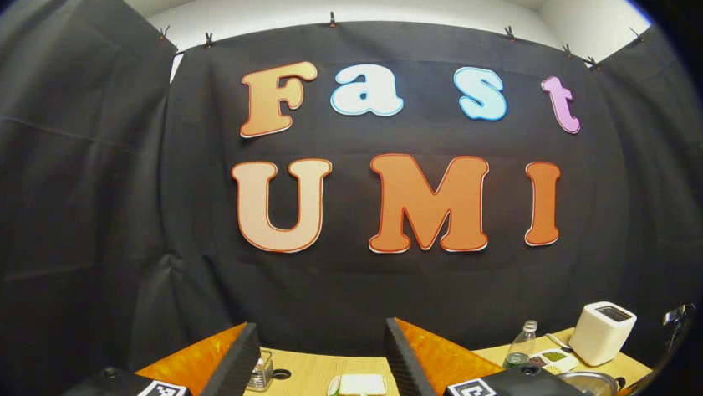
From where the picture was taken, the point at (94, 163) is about 44.4 centimeters away.
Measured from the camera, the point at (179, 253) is 69.7 centimeters away.
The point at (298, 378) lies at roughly 48.1 centimeters from the camera.
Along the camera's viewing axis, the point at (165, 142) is 72.8 centimeters out.
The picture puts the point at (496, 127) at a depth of 72.1 centimeters.
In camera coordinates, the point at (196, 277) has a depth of 70.7 centimeters.
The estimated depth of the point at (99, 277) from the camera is 41.2 centimeters.
